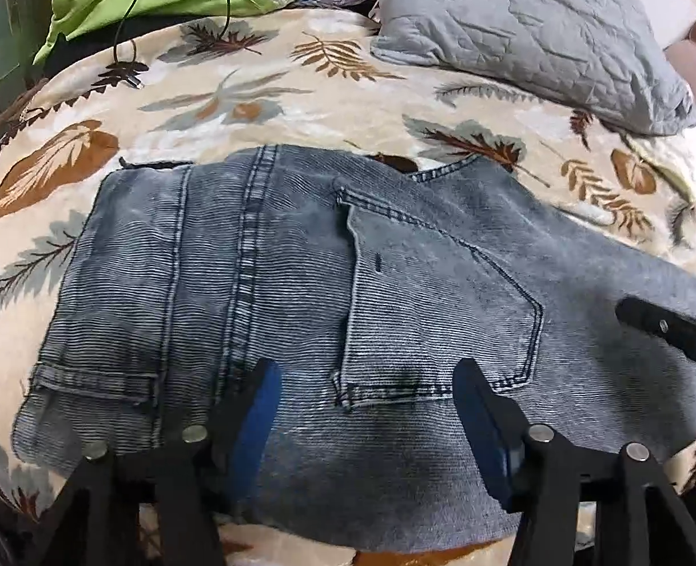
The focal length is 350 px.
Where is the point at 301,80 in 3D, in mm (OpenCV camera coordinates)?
(-54, -226, 345)

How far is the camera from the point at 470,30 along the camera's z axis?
0.39 meters

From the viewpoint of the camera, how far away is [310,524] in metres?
0.11

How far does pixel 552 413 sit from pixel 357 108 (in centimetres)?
31.8

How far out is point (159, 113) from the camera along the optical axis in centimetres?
28.4

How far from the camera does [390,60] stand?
16.96 inches

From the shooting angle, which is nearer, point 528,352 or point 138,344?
point 138,344

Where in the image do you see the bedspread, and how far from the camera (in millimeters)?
(227,99), 310 millimeters

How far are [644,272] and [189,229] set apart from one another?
14.70 inches

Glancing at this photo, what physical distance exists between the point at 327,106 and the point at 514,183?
194 millimetres

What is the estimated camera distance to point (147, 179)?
17.4cm

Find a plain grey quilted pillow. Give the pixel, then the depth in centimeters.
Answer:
(526, 13), 37.3 centimeters

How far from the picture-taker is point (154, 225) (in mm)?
161

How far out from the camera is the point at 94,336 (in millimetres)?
132

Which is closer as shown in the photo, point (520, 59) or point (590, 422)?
point (590, 422)

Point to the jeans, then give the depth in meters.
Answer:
(308, 281), 0.151 meters

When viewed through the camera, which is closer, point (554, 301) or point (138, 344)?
point (138, 344)

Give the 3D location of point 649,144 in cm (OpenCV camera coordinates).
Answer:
(57.2, -26.3, 44.5)

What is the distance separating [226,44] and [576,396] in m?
0.56

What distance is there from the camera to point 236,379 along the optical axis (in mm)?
137
